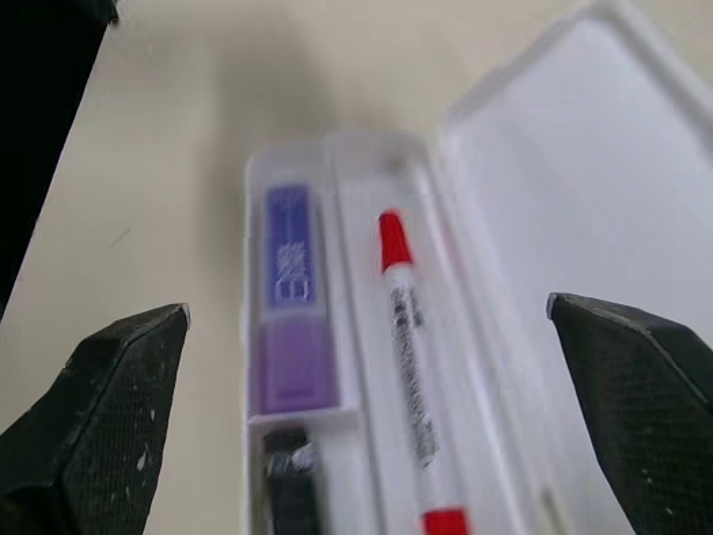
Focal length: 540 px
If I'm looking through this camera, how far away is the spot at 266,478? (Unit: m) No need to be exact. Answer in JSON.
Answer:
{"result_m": 0.17}
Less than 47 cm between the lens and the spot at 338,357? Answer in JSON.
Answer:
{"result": true}
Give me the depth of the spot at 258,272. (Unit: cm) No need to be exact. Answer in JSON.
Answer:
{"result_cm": 22}
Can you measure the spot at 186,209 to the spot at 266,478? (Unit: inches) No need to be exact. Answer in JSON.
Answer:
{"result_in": 5}
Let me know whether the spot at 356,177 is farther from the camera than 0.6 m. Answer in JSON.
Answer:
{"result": false}
